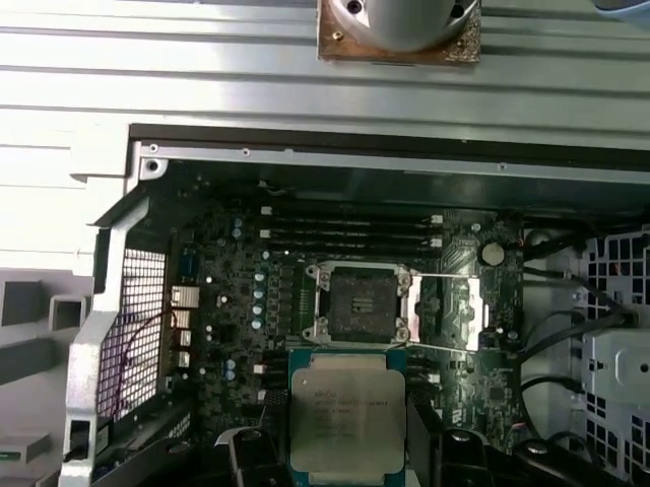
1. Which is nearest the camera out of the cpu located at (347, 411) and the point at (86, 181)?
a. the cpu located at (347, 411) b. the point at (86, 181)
a. the cpu located at (347, 411)
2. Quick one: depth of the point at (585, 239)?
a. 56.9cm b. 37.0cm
b. 37.0cm
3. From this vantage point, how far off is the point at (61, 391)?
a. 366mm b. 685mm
a. 366mm
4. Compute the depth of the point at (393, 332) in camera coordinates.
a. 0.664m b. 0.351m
b. 0.351m
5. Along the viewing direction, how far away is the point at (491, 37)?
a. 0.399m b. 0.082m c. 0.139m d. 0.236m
a. 0.399m
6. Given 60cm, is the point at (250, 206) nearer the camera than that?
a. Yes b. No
a. Yes
